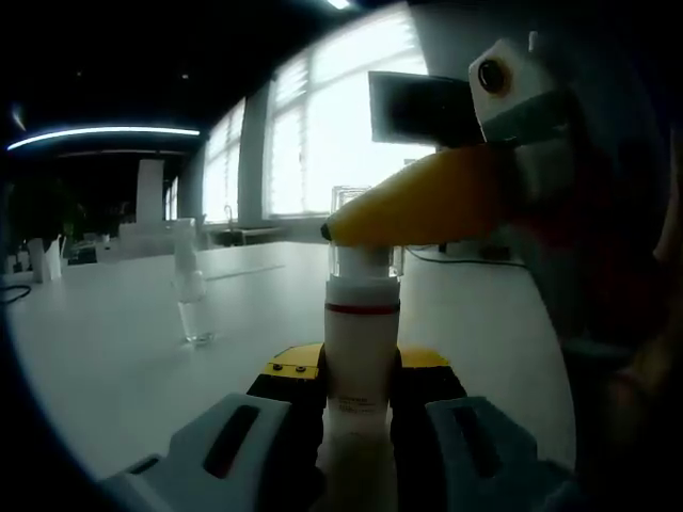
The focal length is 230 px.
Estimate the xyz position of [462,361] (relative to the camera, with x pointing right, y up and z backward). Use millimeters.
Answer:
(91, -86, -148)

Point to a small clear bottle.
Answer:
[191, 302]

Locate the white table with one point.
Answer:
(117, 352)

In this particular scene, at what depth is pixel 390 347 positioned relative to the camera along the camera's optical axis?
0.275 feet

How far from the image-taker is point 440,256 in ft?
2.268

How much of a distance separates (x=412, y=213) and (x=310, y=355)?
0.072 meters

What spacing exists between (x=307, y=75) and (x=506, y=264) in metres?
2.267

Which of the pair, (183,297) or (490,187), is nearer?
(490,187)

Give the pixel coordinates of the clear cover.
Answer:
[363,260]

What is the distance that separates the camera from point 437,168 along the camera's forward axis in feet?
0.197

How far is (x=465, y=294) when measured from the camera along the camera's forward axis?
1.012 feet

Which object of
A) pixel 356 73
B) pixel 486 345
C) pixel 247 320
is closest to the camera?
pixel 486 345

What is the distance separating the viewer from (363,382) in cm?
8.2

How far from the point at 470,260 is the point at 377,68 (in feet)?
5.084

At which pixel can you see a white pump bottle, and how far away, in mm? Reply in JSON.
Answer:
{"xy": [362, 341], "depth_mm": 81}

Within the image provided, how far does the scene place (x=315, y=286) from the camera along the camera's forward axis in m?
0.420

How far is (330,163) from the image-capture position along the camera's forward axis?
163.0cm

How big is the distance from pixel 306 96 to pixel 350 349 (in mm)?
2229

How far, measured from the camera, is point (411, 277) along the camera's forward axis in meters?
0.441

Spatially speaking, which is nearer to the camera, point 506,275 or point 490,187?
point 490,187

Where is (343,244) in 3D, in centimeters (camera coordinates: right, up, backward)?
(-0.2, 0.3, -7.9)
